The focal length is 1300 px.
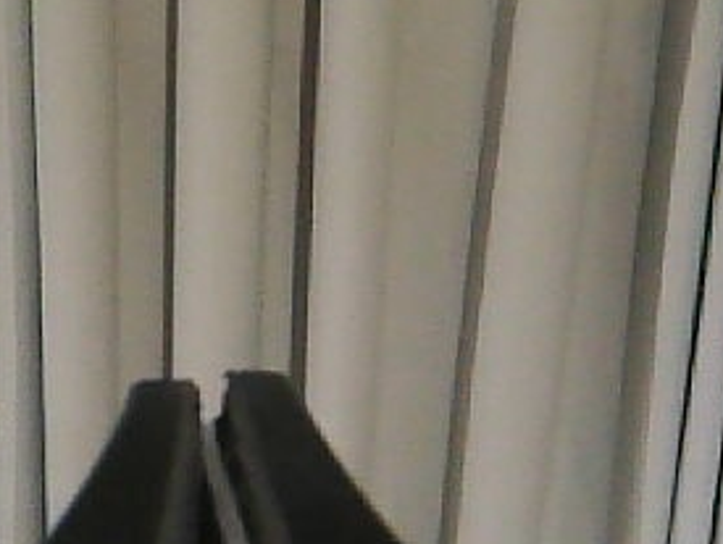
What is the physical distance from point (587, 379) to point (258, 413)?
1.032 metres

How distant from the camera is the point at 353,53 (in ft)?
3.130

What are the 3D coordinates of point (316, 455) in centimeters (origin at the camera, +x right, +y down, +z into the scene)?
(-0.3, 1.4, 10.1)

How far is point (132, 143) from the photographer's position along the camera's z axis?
1.002 metres

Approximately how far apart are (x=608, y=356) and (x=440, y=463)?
171 millimetres

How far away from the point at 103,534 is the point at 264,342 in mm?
1004

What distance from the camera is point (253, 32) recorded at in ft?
3.161

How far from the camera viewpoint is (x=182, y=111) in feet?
3.202

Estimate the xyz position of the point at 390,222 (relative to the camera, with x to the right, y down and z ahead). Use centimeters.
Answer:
(2.4, -3.9, 103.6)

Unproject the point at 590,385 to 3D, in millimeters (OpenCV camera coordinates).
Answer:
(187, 91, 1122)

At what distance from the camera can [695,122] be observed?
1.007m

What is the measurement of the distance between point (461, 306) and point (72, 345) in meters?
0.321

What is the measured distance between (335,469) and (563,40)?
2.995ft

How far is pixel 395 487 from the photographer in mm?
1147

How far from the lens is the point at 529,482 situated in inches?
44.43

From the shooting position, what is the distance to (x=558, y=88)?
3.263 ft

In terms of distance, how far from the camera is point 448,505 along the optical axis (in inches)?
45.89

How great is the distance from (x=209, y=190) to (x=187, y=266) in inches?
2.63
